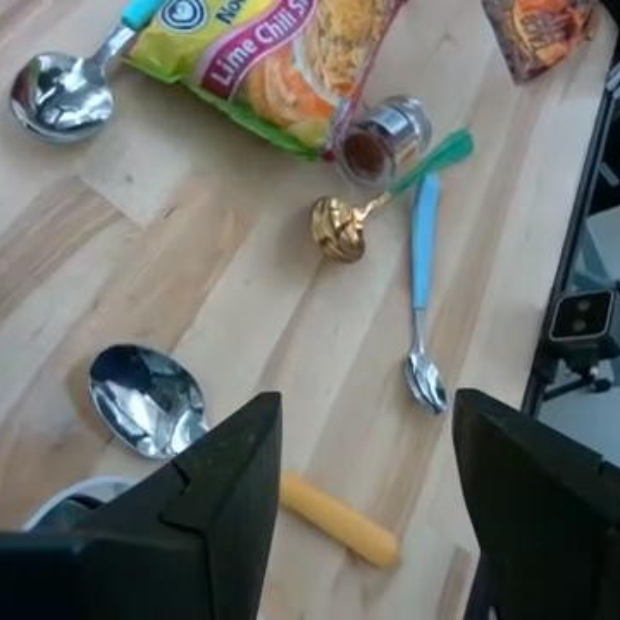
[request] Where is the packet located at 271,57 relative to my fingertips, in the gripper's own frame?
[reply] Left: 3.5 cm, up: 8.1 cm, forward: 20.5 cm.
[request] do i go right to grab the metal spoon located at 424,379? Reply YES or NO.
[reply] YES.
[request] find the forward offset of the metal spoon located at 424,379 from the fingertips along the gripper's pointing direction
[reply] 19.8 cm.
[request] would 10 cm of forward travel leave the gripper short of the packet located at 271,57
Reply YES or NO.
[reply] YES.
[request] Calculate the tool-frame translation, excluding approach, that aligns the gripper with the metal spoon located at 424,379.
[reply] Right: 5.0 cm, down: 9.2 cm.
